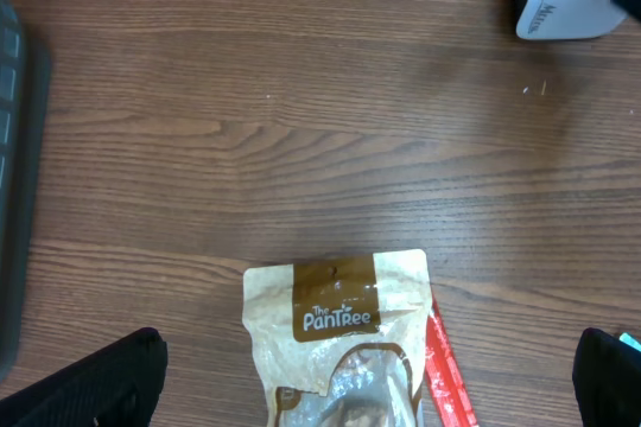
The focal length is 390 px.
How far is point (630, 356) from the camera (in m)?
0.07
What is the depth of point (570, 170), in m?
0.34
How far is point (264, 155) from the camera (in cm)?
34.7
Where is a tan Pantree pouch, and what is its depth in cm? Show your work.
Pixel: (335, 314)
Endpoints: (252, 338), (424, 338)
Span in pixels = 424 - 252 = 172 px
Physical span ~ 14.2 cm
Depth = focal length * physical span / span in pixels = 390 * 14.2 / 172 = 32.2 cm
